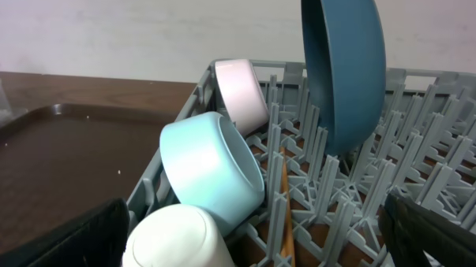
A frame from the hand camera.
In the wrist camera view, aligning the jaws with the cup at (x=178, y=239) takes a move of 4.3 cm to the left and 5.5 cm down.
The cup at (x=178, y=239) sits 15.1 cm from the camera.
